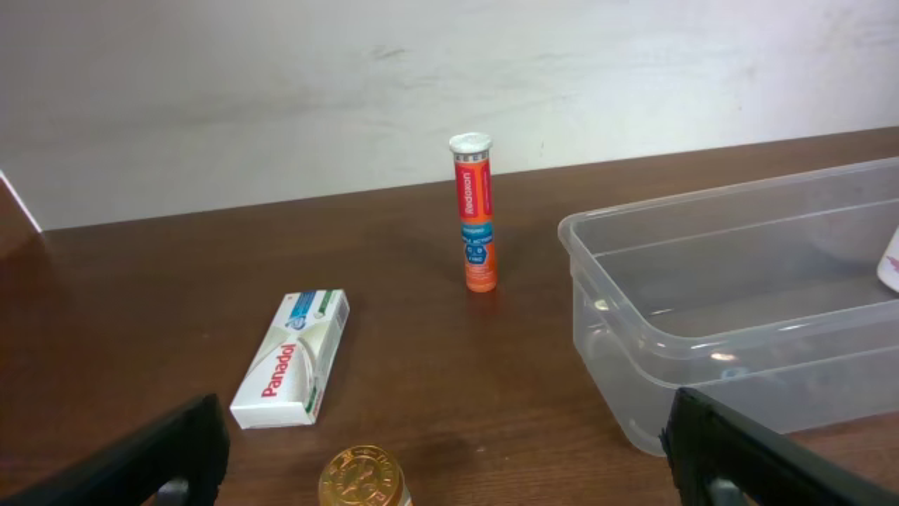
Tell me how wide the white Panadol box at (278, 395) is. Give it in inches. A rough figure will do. 2 in
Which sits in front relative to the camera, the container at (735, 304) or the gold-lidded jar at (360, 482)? the gold-lidded jar
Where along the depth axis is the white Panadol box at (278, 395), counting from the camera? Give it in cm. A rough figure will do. 29 cm
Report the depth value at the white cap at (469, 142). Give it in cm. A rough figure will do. 34 cm
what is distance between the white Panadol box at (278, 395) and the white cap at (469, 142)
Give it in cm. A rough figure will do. 22 cm
